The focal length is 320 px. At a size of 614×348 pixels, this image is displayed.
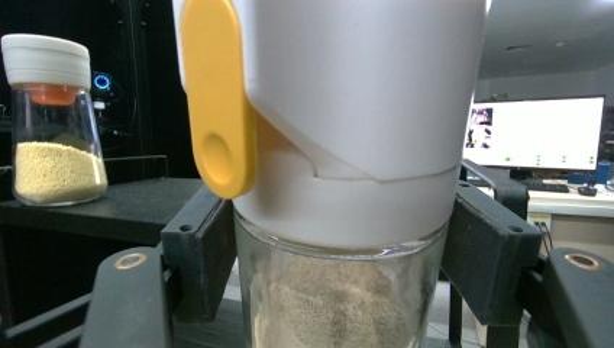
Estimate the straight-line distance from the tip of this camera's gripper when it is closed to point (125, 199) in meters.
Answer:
0.231

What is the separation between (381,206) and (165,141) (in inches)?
55.95

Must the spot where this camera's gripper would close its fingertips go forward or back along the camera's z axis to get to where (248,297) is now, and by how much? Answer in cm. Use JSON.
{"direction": "back", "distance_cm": 3.1}

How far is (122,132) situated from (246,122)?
1.473 m

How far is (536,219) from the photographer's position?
135.0 cm

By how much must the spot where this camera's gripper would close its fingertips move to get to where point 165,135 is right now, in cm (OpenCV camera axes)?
(-60.7, -17.0, 122.1)

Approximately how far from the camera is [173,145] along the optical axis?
1.332 meters

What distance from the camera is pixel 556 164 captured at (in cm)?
176.5

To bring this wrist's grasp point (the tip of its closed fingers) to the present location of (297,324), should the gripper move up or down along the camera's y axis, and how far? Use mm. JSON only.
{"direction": "down", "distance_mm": 28}

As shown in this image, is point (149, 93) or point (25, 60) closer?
point (25, 60)

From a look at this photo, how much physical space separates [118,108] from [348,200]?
1.492m

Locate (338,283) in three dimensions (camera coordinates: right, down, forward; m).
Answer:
(0.007, 0.023, 0.067)

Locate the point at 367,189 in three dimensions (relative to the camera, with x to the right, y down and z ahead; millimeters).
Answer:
(12, 3, 61)

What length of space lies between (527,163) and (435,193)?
2.154 meters

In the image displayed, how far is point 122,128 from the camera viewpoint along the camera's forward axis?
130.6 cm

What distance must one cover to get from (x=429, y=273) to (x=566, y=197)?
1.802 metres

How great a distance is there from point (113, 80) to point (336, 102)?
1514 millimetres

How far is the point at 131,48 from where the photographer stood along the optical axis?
127.7cm

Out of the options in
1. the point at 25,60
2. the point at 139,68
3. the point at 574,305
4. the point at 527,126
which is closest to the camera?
the point at 574,305

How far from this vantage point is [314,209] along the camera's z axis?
6.3 cm

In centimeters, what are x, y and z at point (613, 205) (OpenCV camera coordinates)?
(127.5, 13.0, 130.4)

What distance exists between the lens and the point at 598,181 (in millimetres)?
1719

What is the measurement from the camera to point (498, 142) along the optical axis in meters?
1.854

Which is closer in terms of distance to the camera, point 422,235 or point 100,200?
point 422,235

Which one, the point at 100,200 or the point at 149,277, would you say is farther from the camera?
the point at 100,200

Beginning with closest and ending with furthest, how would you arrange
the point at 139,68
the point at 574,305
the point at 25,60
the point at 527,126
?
the point at 574,305 → the point at 25,60 → the point at 139,68 → the point at 527,126

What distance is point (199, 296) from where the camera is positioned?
7.4cm
